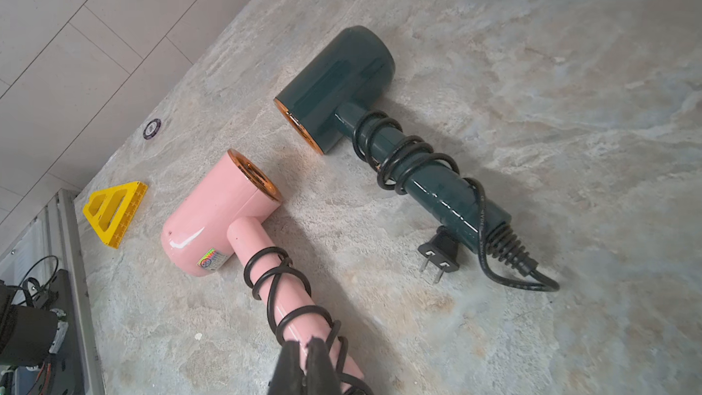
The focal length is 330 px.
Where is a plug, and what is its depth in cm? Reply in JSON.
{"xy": [440, 252], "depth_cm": 24.4}
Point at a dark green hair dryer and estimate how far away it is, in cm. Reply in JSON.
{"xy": [324, 102], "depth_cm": 32.3}
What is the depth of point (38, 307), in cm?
48.2
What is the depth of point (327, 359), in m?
0.084
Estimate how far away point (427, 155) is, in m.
0.254
